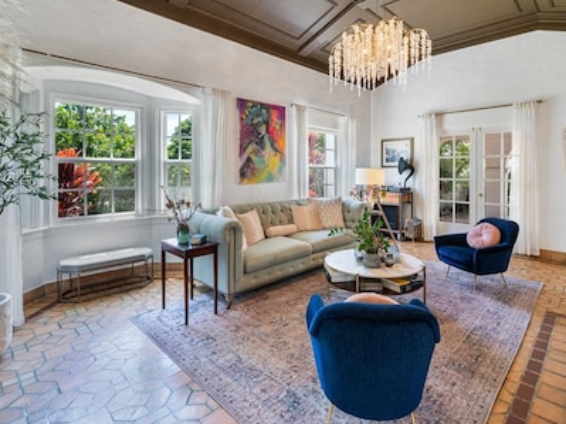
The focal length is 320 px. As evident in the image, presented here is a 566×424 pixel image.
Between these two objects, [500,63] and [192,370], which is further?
[500,63]

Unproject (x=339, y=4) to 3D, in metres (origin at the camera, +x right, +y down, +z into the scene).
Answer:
(0.79, -2.87, 4.12)

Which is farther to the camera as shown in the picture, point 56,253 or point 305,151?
point 305,151

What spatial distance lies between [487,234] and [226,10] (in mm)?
4140

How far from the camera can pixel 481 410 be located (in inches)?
75.8

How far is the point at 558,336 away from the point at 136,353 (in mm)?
3362

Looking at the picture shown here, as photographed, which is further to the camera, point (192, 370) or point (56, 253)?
point (56, 253)

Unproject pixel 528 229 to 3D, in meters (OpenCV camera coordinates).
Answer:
(3.71, 0.23, 4.67)

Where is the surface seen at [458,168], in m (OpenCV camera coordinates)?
(3.13, -0.81, 5.45)

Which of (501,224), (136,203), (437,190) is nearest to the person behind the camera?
(501,224)

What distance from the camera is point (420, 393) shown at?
1.66m

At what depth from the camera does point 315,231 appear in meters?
4.63

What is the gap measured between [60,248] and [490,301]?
470 centimetres

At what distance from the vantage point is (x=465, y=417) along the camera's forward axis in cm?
188

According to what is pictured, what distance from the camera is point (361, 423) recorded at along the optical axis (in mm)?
1900

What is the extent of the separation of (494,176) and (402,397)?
480 cm

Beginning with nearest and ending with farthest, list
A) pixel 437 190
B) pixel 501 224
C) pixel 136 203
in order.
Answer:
pixel 501 224
pixel 136 203
pixel 437 190

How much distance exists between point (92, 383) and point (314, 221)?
10.1 ft

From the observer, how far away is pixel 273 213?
453 cm

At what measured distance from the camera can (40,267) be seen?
3.76 m

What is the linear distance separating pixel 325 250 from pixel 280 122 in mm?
2105

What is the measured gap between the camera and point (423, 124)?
565cm

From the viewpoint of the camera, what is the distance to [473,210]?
5.36 meters
